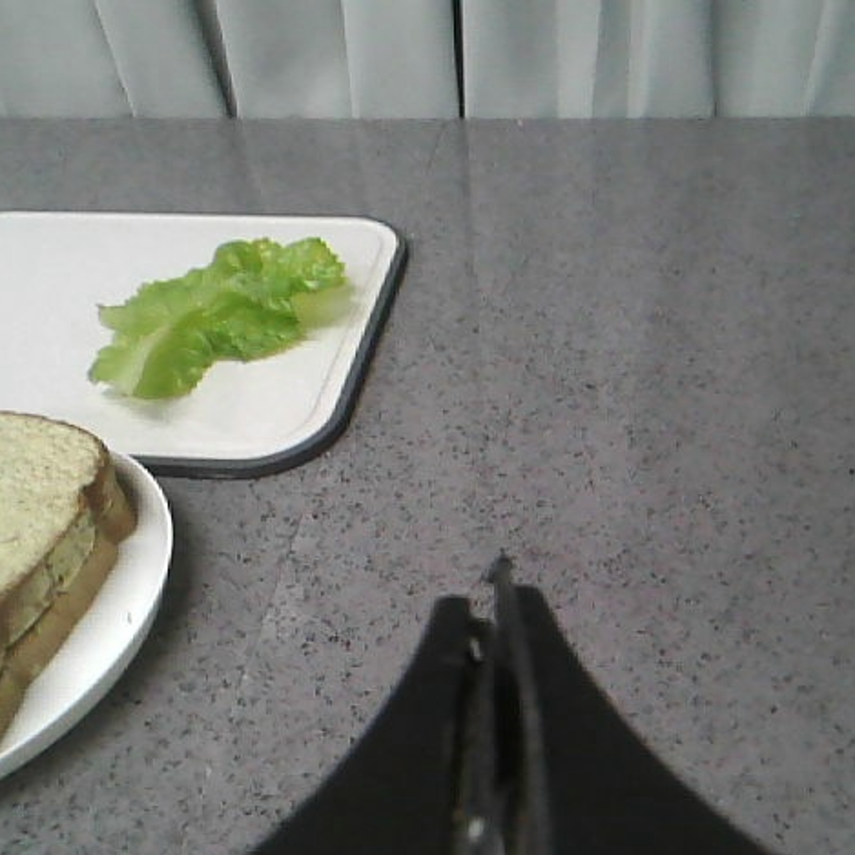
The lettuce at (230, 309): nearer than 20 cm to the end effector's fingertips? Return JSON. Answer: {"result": false}
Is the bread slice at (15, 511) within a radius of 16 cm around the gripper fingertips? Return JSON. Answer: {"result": false}
